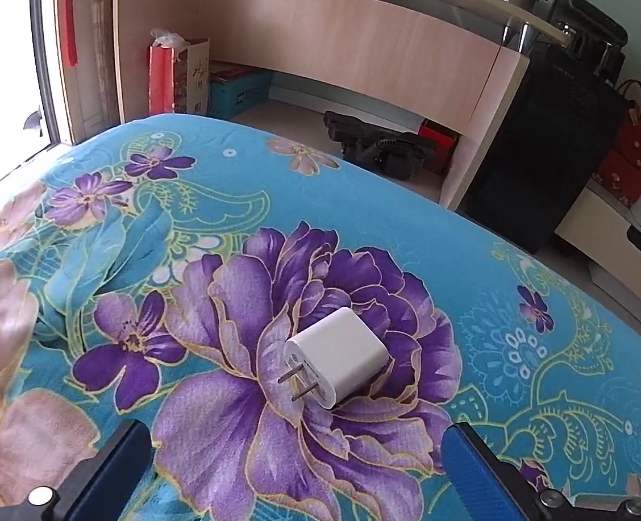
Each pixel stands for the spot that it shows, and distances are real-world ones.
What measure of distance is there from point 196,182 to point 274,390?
0.653 feet

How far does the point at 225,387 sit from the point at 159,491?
6.6 cm

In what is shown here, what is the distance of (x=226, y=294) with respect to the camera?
0.213m

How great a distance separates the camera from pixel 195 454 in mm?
143

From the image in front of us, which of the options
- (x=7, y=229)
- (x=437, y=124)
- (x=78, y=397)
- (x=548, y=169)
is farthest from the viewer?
(x=437, y=124)

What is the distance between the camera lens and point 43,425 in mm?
125

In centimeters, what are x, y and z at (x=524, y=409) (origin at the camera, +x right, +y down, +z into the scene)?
(14.7, 9.7, 19.9)

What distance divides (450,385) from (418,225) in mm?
153

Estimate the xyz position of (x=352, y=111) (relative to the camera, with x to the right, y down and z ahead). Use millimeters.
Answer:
(150, -686, 1488)

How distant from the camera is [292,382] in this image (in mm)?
184

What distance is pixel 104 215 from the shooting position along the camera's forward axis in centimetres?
23.9

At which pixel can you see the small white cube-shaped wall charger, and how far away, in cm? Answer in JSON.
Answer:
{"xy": [337, 357], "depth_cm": 17.6}

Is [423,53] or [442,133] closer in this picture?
[423,53]

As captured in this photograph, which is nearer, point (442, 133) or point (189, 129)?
point (189, 129)

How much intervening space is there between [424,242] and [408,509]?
211mm

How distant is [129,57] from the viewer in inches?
38.51

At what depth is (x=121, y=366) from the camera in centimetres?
16.3

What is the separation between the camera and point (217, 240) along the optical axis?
24.4 centimetres

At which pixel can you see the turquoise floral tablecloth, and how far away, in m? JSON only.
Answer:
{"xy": [3, 374], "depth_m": 0.132}
